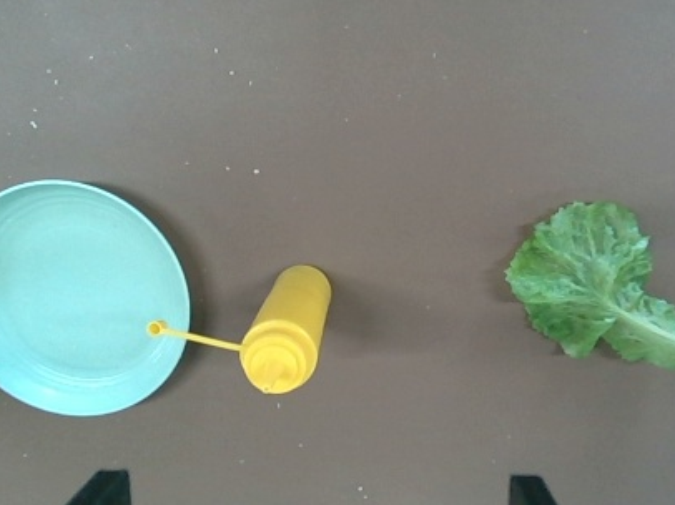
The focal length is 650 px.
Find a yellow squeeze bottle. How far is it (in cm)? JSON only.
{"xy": [281, 344], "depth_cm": 38.2}
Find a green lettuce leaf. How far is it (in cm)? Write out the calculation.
Location: (581, 273)
Endpoints: (551, 219), (639, 359)
Size in pixels = sqrt((639 - 551)**2 + (359 - 219)**2) = 165 px
Real size ~ 13.7 cm
Depth = focal length * real size / size in pixels = 650 * 13.7 / 165 = 54.0 cm
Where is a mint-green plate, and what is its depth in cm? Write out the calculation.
Location: (59, 269)
Endpoints: (67, 181), (67, 414)
Size in pixels = 414 - 181 = 233 px
Real size ~ 19.7 cm
Depth = focal length * real size / size in pixels = 650 * 19.7 / 233 = 55.0 cm
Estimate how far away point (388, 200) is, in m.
0.51
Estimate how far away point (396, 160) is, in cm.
50.4
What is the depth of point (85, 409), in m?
0.54
